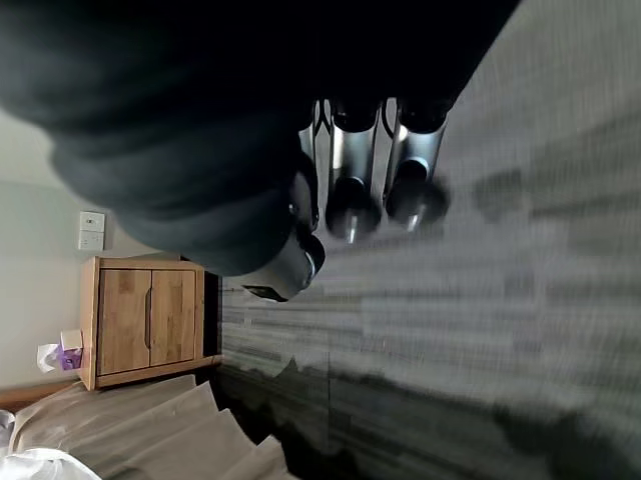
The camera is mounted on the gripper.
depth to point (453, 392) ... 0.586 metres.
closest between point (448, 399) and point (337, 122) ... Point (337, 122).
point (472, 375) z-depth ... 0.564 metres.
distance from point (377, 387) to point (448, 399) ... 0.167 metres.
camera depth of point (377, 387) ... 0.711 metres.
point (178, 278) camera distance ... 1.334 metres.
3D distance between point (178, 278) and point (337, 122) ... 1.366 metres.
range to point (147, 71) ... 0.047 metres.
